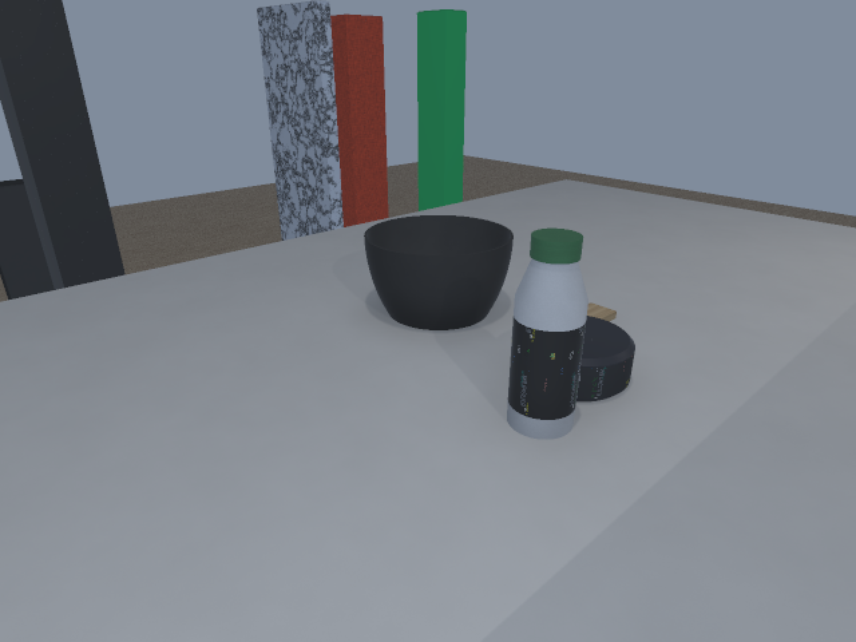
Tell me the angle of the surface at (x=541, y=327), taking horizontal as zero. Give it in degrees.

89 deg.

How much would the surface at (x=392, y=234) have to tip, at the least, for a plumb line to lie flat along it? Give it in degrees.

5 deg.

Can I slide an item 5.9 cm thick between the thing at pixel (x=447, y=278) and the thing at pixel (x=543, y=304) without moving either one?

Yes.

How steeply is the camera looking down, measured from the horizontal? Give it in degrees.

24 deg.

